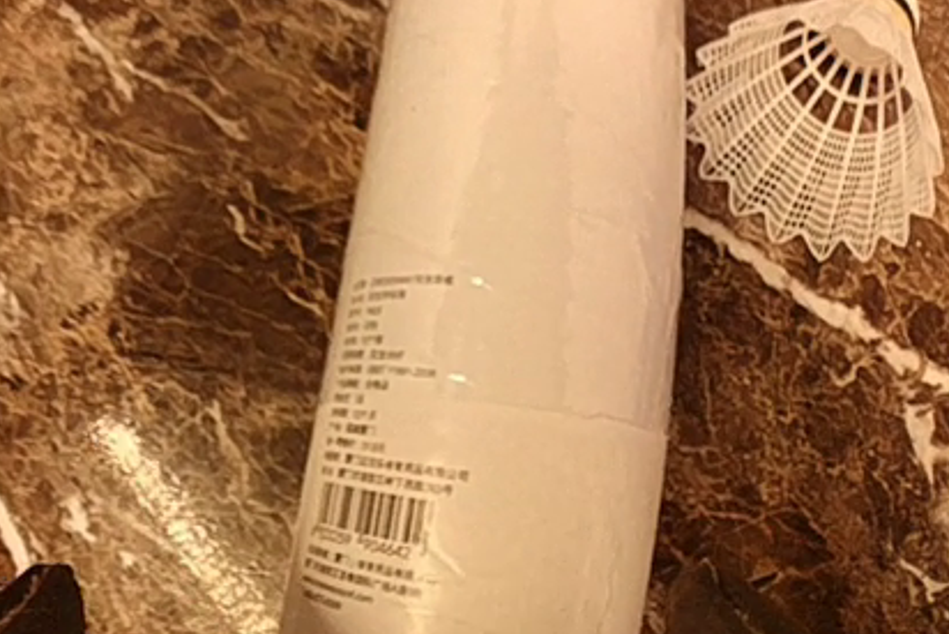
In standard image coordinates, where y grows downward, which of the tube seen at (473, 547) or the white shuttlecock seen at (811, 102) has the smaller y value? the white shuttlecock
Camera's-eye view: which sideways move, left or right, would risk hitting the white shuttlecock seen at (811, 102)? right
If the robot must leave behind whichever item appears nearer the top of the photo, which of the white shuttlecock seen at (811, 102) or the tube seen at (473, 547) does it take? the tube
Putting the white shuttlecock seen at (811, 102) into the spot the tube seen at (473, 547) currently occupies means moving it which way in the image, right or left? left
